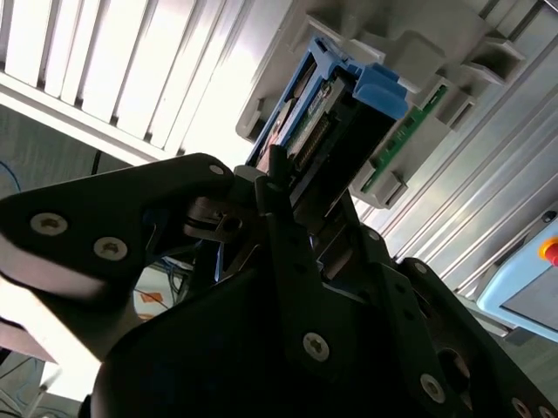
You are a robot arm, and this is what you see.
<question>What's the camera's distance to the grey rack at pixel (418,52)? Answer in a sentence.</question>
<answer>In this image, the depth of the grey rack at pixel (418,52) is roughly 20.8 centimetres.</answer>
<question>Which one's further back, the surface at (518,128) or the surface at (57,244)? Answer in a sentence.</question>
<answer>Of the two, the surface at (518,128) and the surface at (57,244), the farther is the surface at (518,128).</answer>
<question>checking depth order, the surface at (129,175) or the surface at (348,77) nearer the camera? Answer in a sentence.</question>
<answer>Depth-wise, of the surface at (129,175) and the surface at (348,77), the nearer is the surface at (129,175).</answer>
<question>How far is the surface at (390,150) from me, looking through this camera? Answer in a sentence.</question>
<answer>The distance between the lens and the surface at (390,150) is 37.0 centimetres.</answer>
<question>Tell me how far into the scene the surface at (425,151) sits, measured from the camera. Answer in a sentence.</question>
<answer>The estimated depth of the surface at (425,151) from the camera is 38.8 centimetres.</answer>
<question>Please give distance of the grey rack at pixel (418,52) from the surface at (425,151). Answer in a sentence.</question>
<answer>A string stretched from the grey rack at pixel (418,52) to the surface at (425,151) would measure 20.0 centimetres.</answer>
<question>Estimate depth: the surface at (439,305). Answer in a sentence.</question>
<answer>The distance between the lens and the surface at (439,305) is 10.8 centimetres.</answer>
